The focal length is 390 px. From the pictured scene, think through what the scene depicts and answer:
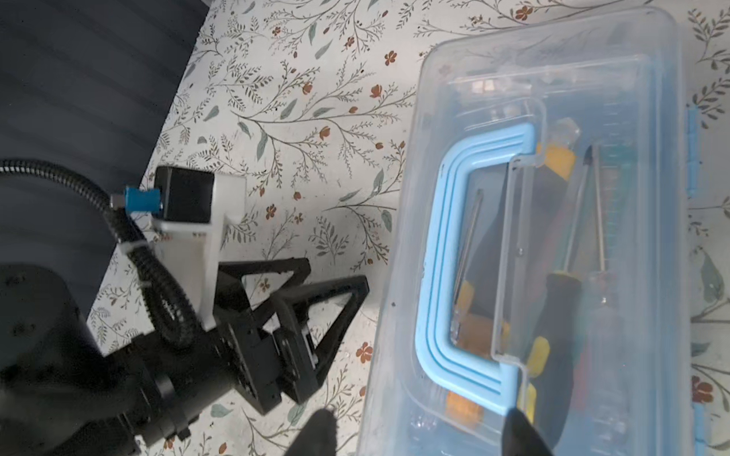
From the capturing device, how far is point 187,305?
0.808ft

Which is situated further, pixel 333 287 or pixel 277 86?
pixel 277 86

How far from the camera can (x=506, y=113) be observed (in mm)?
206

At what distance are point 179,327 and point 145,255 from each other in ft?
0.141

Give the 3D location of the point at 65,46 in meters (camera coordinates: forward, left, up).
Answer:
(0.586, 0.404, 0.236)

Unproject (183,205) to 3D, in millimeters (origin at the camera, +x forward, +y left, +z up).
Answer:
(245, 104, 13)

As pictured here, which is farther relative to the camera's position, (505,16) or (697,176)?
(505,16)

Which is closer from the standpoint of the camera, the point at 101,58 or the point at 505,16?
the point at 505,16

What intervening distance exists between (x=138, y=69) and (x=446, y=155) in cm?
62.7

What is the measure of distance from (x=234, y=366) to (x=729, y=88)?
1.260ft

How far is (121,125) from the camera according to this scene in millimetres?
649

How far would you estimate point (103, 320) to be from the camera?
0.586m

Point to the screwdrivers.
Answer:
(557, 352)

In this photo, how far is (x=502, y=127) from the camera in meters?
0.201

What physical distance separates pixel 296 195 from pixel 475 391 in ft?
1.053

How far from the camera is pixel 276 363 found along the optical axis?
0.252 metres

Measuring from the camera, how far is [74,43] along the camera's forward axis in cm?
59.2

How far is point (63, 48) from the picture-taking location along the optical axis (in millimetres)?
585
